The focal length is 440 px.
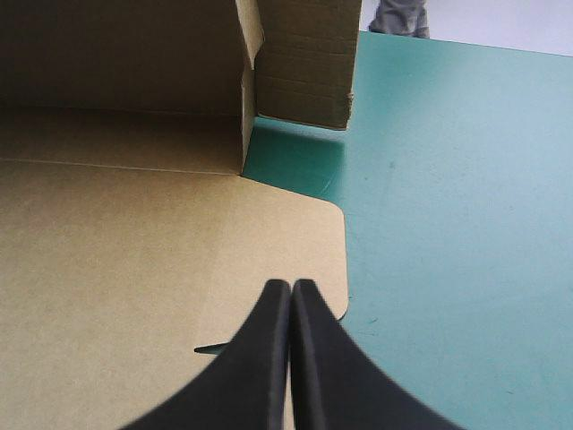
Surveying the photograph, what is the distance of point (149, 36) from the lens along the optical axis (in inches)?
15.33

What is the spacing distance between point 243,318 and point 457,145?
0.993 ft

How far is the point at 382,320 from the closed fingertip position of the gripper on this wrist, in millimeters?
198

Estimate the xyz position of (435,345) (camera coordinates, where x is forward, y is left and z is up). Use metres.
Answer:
(0.290, -0.098, -0.098)

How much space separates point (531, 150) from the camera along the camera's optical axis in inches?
18.38

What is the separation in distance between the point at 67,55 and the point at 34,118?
0.09 metres

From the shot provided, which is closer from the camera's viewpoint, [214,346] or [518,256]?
[214,346]

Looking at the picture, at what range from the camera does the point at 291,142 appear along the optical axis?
1.509 ft

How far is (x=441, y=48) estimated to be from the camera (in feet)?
2.18

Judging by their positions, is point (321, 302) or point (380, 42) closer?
point (321, 302)

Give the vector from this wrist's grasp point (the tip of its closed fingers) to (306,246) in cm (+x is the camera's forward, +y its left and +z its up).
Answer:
(22.5, -1.5, -0.9)

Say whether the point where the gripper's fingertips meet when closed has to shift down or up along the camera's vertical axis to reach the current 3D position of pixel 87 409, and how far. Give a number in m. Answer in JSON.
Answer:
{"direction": "down", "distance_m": 0.088}

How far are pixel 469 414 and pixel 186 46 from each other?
354 millimetres

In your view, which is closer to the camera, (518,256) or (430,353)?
(430,353)

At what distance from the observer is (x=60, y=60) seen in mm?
418

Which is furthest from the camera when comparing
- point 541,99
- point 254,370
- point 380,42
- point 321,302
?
point 380,42

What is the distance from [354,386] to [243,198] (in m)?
0.32

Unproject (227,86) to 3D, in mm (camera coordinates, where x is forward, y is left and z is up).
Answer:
(442, 57, 107)

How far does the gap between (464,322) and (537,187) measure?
0.19m

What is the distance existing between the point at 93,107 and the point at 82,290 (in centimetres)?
24.2

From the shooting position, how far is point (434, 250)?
35.2cm

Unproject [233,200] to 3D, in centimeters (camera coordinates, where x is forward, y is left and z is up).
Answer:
(38.5, 4.5, -0.5)

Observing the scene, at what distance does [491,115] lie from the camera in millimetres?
520

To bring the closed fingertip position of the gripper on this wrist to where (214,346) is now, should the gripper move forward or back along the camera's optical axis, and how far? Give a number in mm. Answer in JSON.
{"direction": "forward", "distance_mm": 158}

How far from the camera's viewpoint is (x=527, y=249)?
1.175ft

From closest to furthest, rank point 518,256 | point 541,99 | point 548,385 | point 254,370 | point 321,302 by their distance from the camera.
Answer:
point 254,370 < point 321,302 < point 548,385 < point 518,256 < point 541,99

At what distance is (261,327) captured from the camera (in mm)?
91
